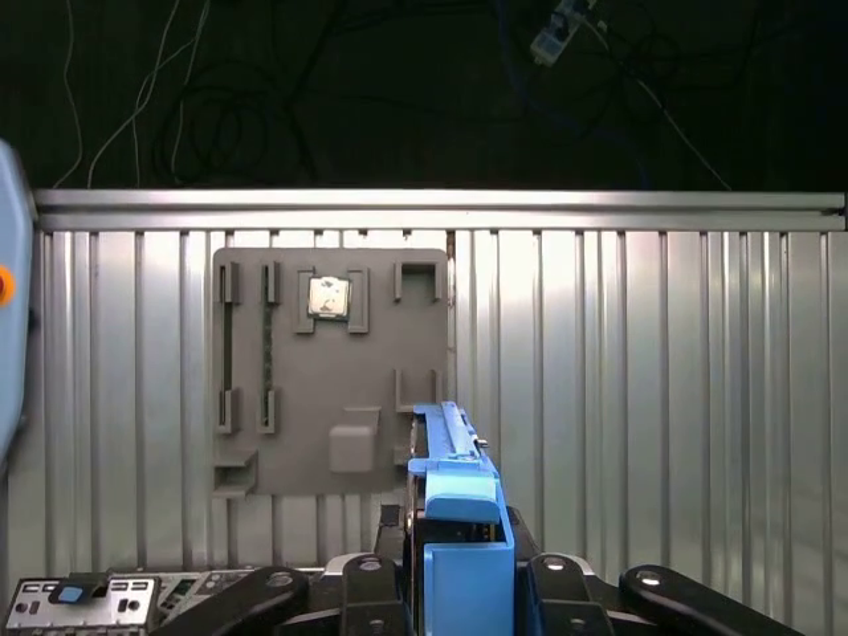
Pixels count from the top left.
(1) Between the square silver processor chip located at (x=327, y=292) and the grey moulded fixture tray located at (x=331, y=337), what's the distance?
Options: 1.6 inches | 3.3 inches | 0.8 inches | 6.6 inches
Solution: 1.6 inches
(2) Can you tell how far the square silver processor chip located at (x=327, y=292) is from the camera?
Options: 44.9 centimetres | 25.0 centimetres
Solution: 44.9 centimetres
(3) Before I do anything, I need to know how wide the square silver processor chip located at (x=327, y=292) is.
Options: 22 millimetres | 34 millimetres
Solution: 34 millimetres
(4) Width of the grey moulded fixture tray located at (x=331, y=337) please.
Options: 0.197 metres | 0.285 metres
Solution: 0.197 metres
